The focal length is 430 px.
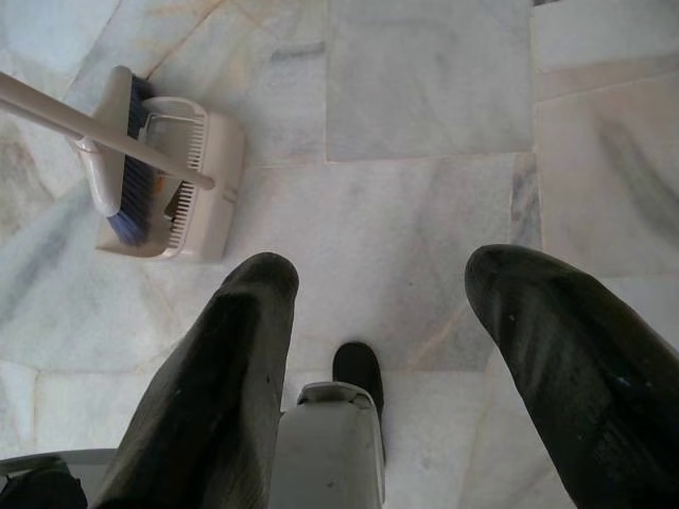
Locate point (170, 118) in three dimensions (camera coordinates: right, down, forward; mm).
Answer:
(-312, -245, 768)

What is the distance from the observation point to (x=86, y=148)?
579 mm

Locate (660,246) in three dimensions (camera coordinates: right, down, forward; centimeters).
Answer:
(48.1, -1.1, 64.6)

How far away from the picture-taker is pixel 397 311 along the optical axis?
68.4cm

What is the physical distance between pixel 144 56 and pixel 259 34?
0.767 feet

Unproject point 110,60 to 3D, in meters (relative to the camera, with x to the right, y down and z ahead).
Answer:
(-0.456, -0.379, 0.831)

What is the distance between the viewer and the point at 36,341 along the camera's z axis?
792mm

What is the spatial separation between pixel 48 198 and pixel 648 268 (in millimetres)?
1054

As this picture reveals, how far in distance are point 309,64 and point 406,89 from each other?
18.1cm

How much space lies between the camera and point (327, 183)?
2.380 feet

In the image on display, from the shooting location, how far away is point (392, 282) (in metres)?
0.69

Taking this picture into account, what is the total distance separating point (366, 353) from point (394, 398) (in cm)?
8.2

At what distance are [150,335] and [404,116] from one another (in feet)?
1.92

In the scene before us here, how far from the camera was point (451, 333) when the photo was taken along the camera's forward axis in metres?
0.67

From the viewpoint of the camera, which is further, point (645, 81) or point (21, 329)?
point (21, 329)

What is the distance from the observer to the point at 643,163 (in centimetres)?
66.1

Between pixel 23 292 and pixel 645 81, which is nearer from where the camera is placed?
pixel 645 81

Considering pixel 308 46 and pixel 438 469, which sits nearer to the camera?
pixel 438 469

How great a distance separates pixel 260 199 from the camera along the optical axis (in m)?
0.74

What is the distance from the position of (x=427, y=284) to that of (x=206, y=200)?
0.37 meters

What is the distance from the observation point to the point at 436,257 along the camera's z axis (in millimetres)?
684
